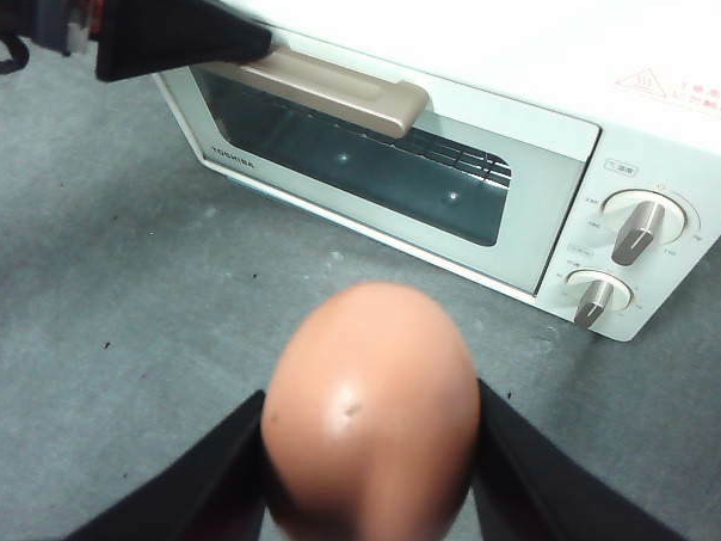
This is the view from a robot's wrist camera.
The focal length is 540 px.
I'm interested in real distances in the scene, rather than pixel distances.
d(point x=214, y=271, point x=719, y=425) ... 37.9 cm
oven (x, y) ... x=476, y=143
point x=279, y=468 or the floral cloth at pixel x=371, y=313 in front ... not in this picture
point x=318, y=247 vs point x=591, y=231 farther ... point x=318, y=247
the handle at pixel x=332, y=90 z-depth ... 26.0 cm
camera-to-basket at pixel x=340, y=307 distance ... not in this picture
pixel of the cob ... not in frame
